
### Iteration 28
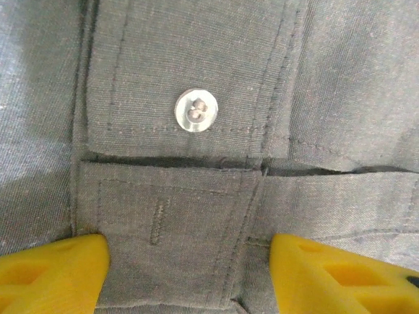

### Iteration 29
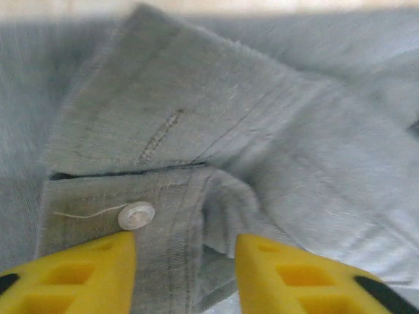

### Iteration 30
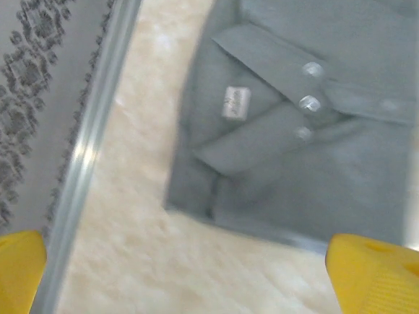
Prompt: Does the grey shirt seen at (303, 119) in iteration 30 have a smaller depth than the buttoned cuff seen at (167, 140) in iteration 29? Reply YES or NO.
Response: NO

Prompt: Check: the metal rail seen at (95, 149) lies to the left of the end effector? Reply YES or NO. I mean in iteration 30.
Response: YES

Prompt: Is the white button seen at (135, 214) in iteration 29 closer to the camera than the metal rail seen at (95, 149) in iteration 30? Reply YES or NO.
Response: YES

